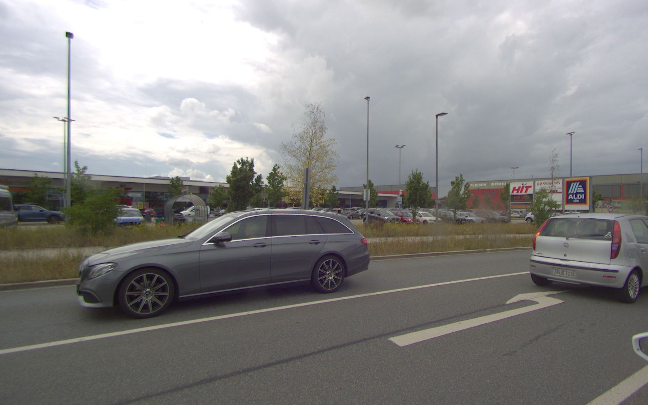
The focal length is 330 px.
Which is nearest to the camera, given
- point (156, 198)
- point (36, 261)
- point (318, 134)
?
point (36, 261)

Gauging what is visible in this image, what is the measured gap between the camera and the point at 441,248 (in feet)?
42.2

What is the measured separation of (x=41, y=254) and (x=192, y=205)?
3824cm

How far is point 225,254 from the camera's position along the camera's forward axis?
5.08m

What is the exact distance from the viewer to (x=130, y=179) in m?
55.1

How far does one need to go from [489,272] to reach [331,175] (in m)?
11.0

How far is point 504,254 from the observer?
1177cm

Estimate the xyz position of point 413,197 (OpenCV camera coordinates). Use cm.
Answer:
(779, -66, 2982)

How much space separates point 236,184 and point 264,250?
17199 millimetres

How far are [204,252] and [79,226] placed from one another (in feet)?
35.6

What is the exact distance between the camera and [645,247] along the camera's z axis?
231 inches

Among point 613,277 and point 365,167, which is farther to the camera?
point 365,167

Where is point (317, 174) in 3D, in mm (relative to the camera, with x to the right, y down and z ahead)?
(-512, -1632, 18500)

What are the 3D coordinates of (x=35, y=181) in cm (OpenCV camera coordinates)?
(-3867, -300, 4419)

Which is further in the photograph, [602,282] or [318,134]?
[318,134]

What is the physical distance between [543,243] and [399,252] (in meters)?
5.28

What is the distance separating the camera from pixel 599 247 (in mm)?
5650

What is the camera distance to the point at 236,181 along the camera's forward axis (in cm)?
2159

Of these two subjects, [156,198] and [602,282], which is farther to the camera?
[156,198]

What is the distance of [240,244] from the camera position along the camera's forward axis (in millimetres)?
5326

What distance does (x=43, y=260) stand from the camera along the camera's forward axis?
8.25m

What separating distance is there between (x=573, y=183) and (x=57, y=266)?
36856mm

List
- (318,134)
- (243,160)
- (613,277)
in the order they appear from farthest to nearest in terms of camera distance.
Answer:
(243,160), (318,134), (613,277)
